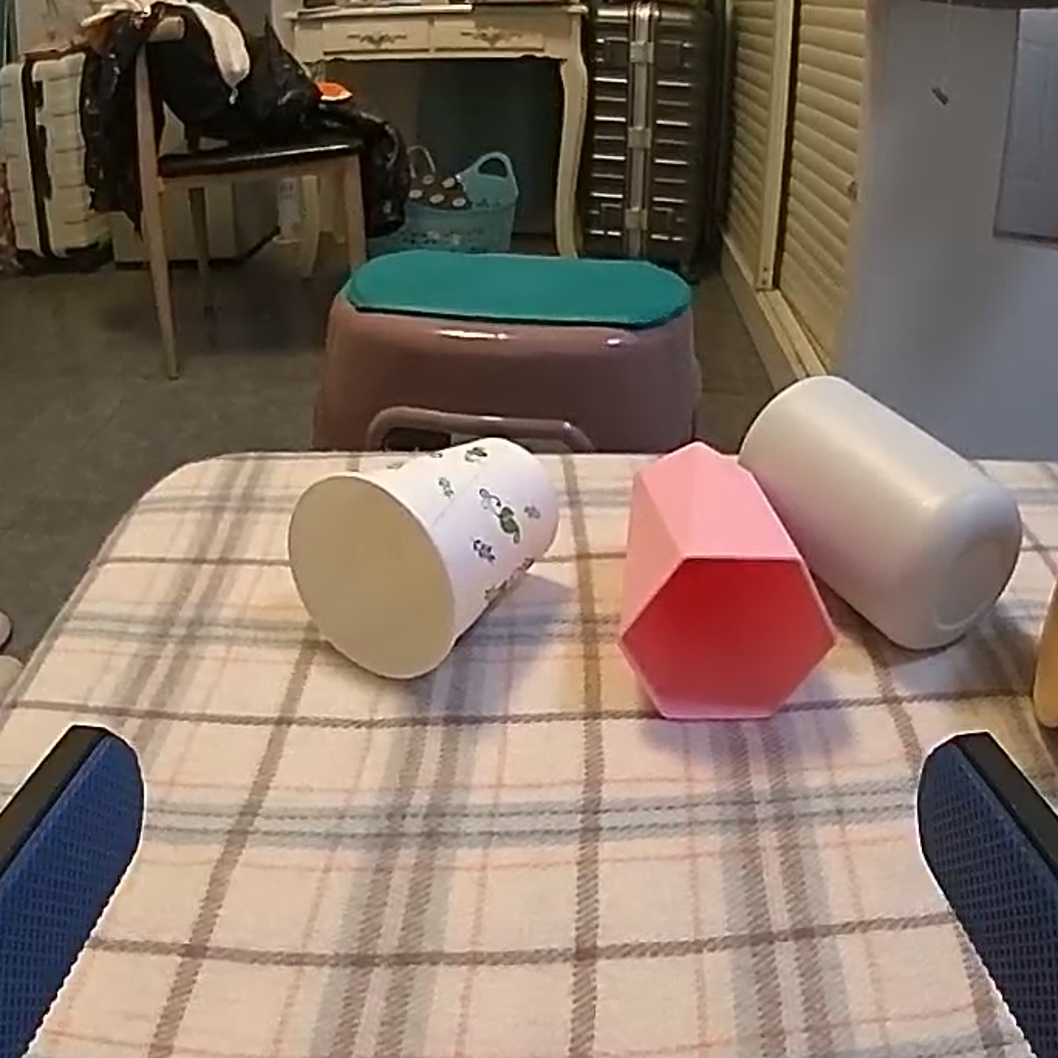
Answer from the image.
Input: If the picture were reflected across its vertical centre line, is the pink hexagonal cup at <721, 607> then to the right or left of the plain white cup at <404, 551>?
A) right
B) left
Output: B
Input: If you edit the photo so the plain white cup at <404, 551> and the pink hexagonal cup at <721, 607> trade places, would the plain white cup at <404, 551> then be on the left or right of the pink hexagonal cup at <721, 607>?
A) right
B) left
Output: A
